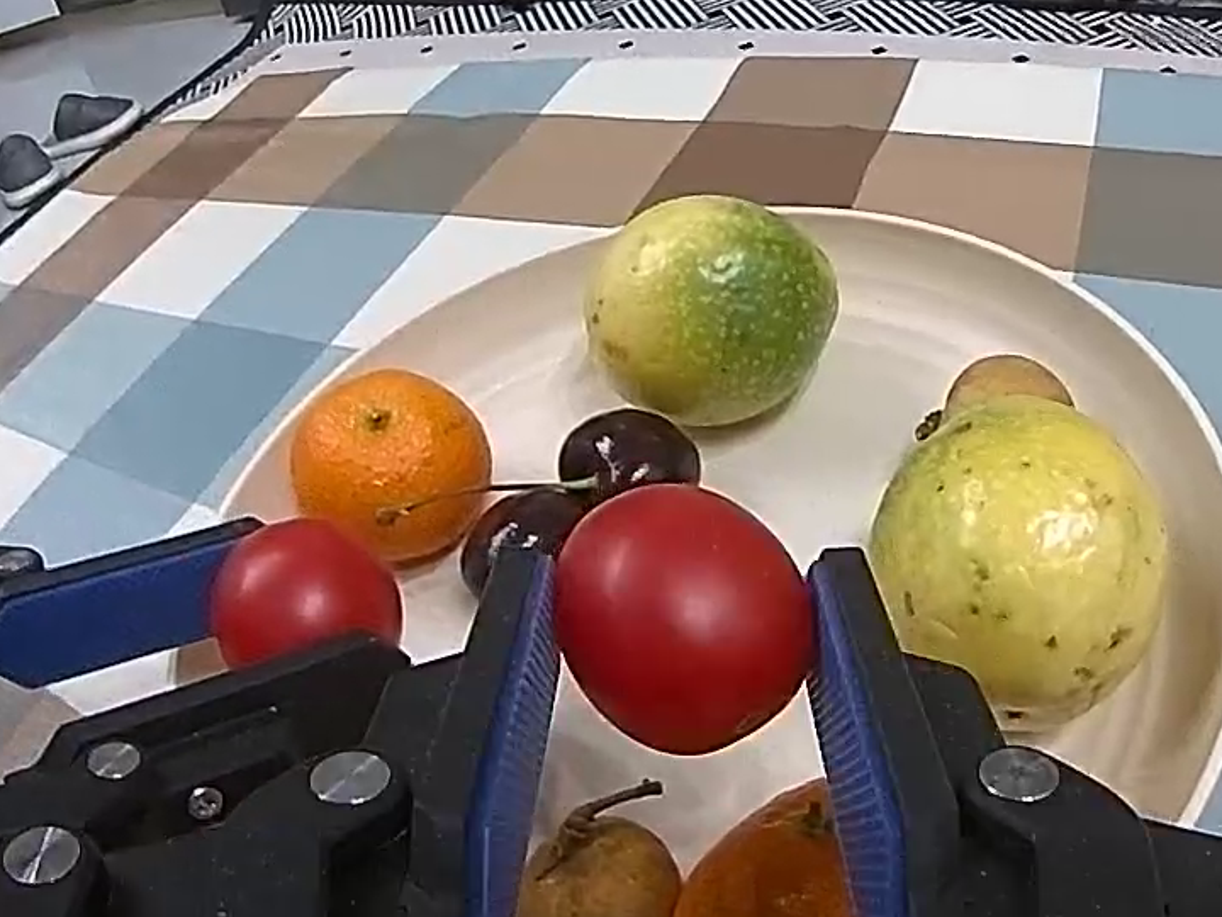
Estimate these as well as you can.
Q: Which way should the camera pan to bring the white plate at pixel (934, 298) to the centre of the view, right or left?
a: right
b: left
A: a
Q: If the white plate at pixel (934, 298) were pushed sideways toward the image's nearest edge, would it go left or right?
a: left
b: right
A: b
